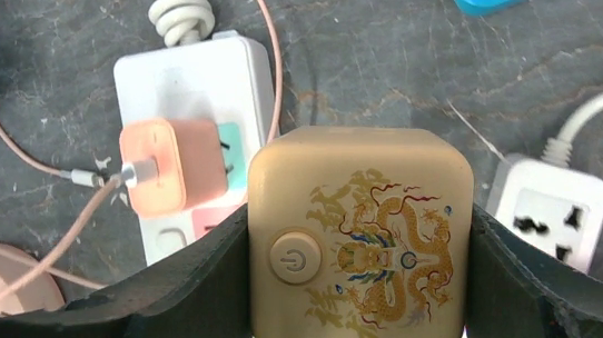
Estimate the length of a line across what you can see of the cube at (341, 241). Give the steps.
Real span ≈ 5.4 cm
Edge pixels: (251, 239), (469, 244)
Span in the image = sqrt((469 - 251)^2 + (244 - 239)^2) = 218 px
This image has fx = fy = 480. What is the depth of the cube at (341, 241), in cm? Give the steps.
Distance = focal length * real span / span in the image = 480 * 5.4 / 218 = 11.9 cm
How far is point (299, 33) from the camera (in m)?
0.268
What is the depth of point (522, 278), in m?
0.089
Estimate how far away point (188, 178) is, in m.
0.211
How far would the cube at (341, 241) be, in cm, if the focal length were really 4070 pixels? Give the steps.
Distance = focal length * real span / span in the image = 4070 * 5.4 / 218 = 100.8 cm
